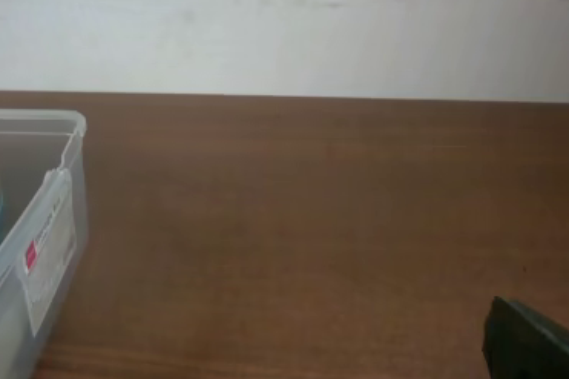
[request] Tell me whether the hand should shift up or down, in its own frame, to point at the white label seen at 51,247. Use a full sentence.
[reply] To aim directly at the white label seen at 51,247, the end effector must shift, in its own frame, down.
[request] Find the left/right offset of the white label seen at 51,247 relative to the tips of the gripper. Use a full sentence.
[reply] The sideways correction needed to align the end effector with the white label seen at 51,247 is 98 millimeters to the left.
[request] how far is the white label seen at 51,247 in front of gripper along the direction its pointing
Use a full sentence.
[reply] The along-axis distance from the fingertips to the white label seen at 51,247 works out to 165 millimeters.
